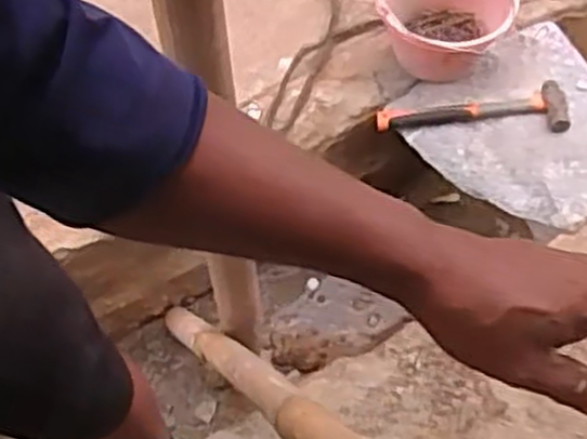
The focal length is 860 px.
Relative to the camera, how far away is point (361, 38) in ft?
5.918

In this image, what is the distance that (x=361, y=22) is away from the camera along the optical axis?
1.838m

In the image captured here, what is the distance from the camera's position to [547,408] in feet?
4.404

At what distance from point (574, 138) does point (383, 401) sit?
61.5cm

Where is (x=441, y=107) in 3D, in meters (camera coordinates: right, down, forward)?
(0.285, -0.219, 1.690)

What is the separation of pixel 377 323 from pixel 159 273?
0.473 meters

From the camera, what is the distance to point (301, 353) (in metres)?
1.801

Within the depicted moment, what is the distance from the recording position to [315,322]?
185.8 cm

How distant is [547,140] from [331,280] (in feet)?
1.795

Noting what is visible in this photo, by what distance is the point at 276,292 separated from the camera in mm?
1921

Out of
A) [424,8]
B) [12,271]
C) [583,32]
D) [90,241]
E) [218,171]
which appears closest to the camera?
[218,171]

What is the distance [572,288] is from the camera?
42.9cm

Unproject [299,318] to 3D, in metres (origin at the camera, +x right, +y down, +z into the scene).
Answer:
(0.010, 0.207, 1.854)

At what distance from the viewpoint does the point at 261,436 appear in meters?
1.361

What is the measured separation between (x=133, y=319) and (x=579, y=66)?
1.032m

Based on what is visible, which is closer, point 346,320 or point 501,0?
point 501,0

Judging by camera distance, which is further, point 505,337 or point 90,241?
point 90,241

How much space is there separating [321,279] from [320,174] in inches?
59.61

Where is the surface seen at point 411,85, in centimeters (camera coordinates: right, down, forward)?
(23.6, -27.2, 175.3)

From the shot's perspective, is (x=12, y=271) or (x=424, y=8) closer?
(x=12, y=271)

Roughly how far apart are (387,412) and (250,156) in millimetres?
1023

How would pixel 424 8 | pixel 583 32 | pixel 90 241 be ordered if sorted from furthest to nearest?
pixel 583 32, pixel 424 8, pixel 90 241

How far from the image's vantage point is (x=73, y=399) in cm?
78.2
